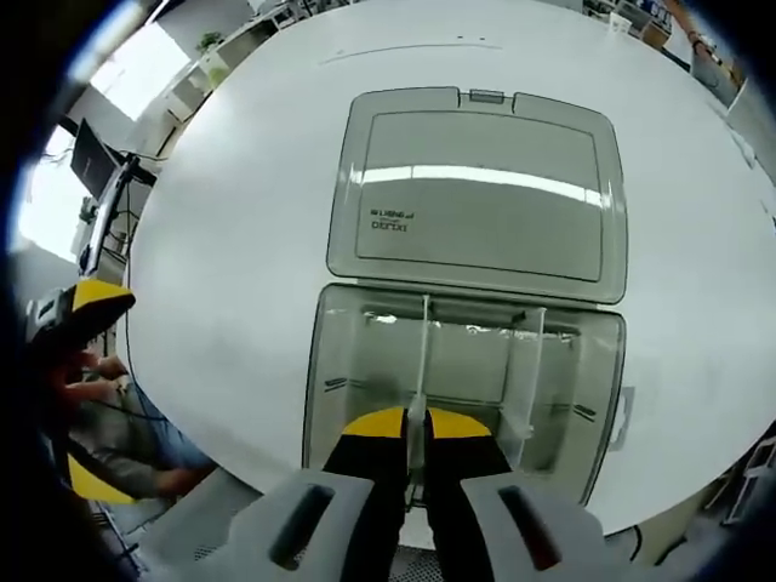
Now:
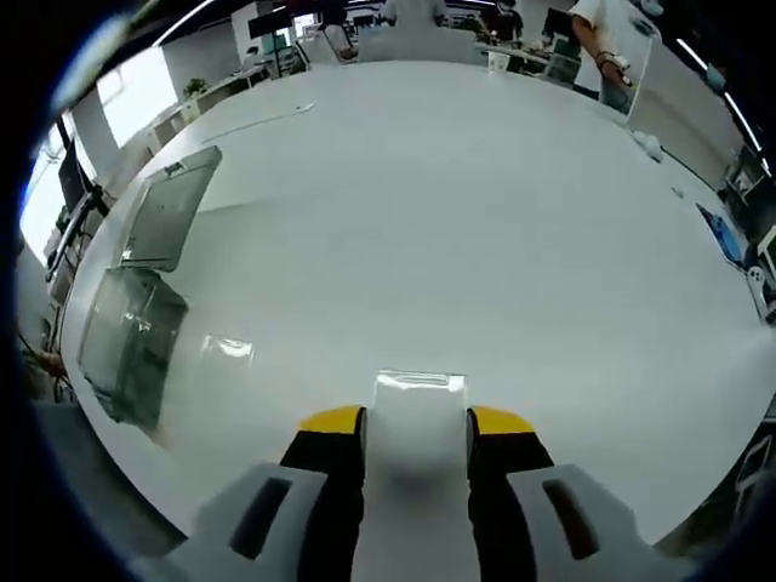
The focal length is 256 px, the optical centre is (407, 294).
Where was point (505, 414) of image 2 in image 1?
on the gripper
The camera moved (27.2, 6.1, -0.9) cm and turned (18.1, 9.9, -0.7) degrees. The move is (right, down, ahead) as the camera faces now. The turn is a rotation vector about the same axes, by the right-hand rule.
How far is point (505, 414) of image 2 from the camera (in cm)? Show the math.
In image 1: it moves with the camera, so can't triangulate
Depth by eye ≈ 9.0 cm
